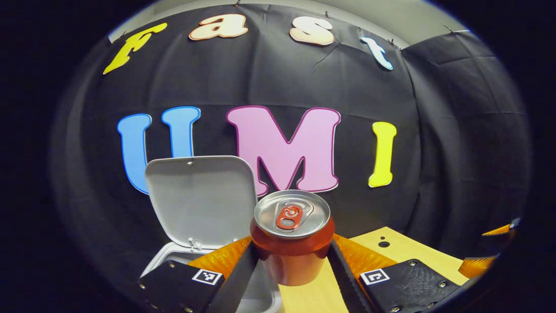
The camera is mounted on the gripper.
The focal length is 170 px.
measured depth of the spot at (238, 55): 443 millimeters
lens-to-spot at (241, 276) distance: 79 millimeters
the red pop can @ (292, 242) camera distance: 90 millimeters
sensor-to-lid @ (201, 200) distance: 239 millimeters
camera-nearest of the spot at (302, 234) and the spot at (374, 219): The spot at (302, 234)
front-most of the spot at (247, 142), the spot at (377, 195): The spot at (247, 142)
the spot at (409, 105) camera depth: 575 millimeters
